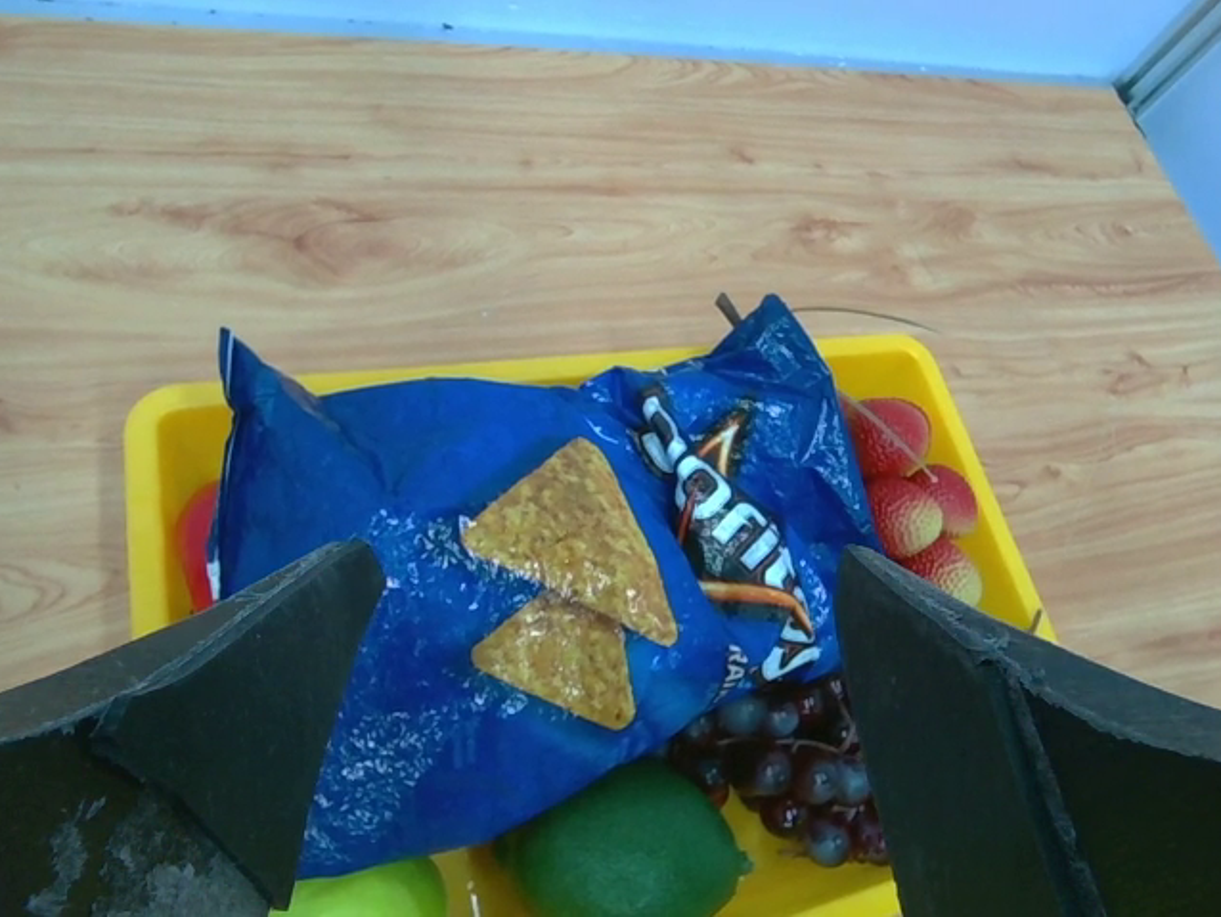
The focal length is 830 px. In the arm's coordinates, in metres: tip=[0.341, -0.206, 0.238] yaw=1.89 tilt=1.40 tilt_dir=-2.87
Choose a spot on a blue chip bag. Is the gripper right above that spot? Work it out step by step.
Blue chip bag: at (674, 471)
Going straight down, the gripper lands at: (497, 703)
Error right in the picture: about 0.063 m
Error up in the picture: about 0.091 m
Picture right, in the arm's axes = (cos(yaw), sin(yaw)) = (cos(1.89), sin(1.89)) = (-0.314, 0.949)
Picture up, in the arm's axes = (-sin(yaw), cos(yaw)) = (-0.949, -0.314)
Move = error right * picture right + error up * picture up = 0.063 * (-0.314, 0.949) + 0.091 * (-0.949, -0.314) = (-0.106, 0.031) m
Target = tip + move = (0.341, -0.206) + (-0.106, 0.031) = (0.235, -0.175) m
Distance to move = sqrt((-0.106)^2 + 0.031^2) = 0.110 m
Lined up (within 0.02 m)? 0.110 >= 0.02, so no
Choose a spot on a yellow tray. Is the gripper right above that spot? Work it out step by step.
Yellow tray: at (883, 366)
Going straight down, the gripper lands at: (497, 703)
Error right in the picture: about 0.195 m
Error up in the picture: about 0.192 m
Picture right, in the arm's axes = (cos(yaw), sin(yaw)) = (cos(1.89), sin(1.89)) = (-0.314, 0.949)
Picture up, in the arm's axes = (-sin(yaw), cos(yaw)) = (-0.949, -0.314)
Move = error right * picture right + error up * picture up = 0.195 * (-0.314, 0.949) + 0.192 * (-0.949, -0.314) = (-0.243, 0.125) m
Target = tip + move = (0.341, -0.206) + (-0.243, 0.125) = (0.098, -0.081) m
Distance to move = sqrt((-0.243)^2 + 0.125^2) = 0.273 m
Lined up (within 0.02 m)? 0.273 >= 0.02, so no
